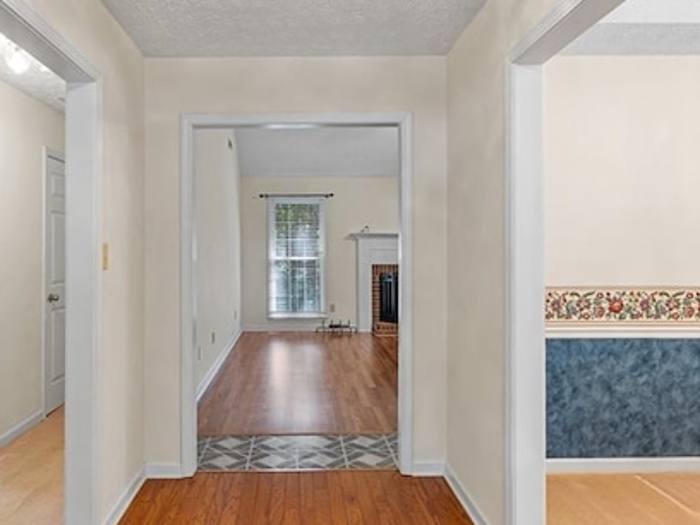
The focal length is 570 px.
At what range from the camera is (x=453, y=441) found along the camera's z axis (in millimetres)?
3181

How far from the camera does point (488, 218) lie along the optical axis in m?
2.64

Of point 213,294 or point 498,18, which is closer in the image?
point 498,18

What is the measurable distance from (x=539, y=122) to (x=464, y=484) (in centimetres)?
181

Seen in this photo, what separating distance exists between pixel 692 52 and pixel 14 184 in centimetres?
429

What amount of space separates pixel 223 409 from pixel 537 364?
9.78ft

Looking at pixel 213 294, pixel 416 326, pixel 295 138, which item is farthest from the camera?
pixel 295 138

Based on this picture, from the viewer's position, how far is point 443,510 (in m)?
2.90

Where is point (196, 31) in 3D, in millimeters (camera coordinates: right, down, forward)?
(-790, -1183, 2809)

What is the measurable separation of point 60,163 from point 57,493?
262 centimetres

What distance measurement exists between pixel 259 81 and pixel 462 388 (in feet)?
6.71

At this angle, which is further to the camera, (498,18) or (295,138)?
(295,138)

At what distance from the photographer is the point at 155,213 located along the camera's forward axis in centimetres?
318

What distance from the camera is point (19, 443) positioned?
11.8 ft

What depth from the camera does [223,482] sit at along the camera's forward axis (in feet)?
10.2

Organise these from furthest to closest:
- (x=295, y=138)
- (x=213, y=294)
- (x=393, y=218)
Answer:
(x=393, y=218) > (x=295, y=138) > (x=213, y=294)

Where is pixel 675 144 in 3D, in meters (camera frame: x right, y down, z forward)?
(1.85, -0.68, 3.45)

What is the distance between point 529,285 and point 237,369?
4463mm

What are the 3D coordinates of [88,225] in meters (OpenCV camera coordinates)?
(-1.13, -0.16, 2.34)

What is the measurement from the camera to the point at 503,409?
2.45 metres

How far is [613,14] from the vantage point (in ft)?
9.69

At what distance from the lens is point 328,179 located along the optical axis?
30.9ft
